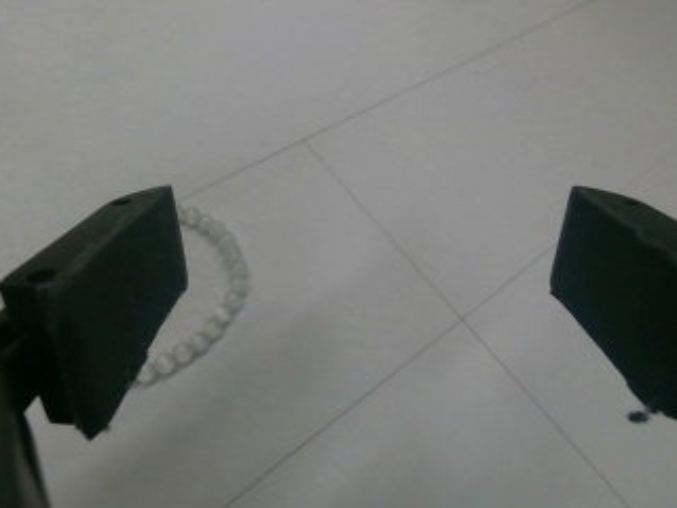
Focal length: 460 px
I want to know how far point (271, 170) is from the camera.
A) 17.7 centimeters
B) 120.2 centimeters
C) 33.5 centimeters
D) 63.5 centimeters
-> A
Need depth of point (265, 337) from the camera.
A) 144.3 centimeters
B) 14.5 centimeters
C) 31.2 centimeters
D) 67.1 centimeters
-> B
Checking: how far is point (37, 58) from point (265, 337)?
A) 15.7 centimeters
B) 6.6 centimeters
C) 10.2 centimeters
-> A
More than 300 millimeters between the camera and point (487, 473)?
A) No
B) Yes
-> A
